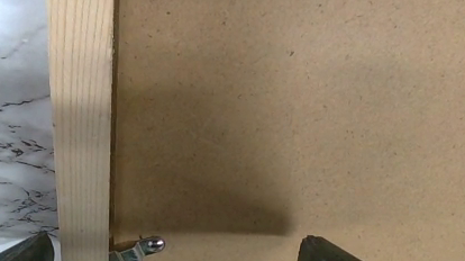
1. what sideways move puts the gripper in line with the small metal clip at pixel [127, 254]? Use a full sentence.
The left-right offset of the small metal clip at pixel [127, 254] with respect to the end effector is 0.7 in left.
